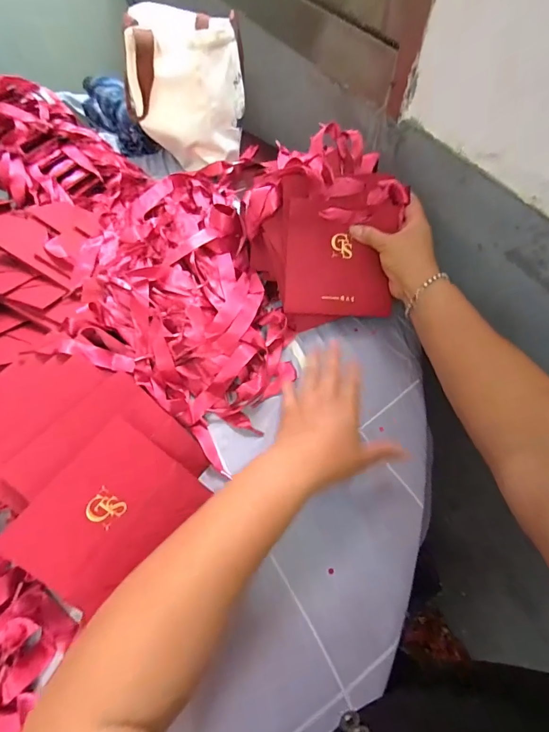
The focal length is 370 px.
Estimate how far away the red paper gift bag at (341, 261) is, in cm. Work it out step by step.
Edges: (369, 177), (369, 317)
Real size ≈ 17.8 cm
Size in the image = 317 − 177 = 140 px
Distance = focal length × real size / size in the image = 370 × 17.8 / 140 = 47.0 cm
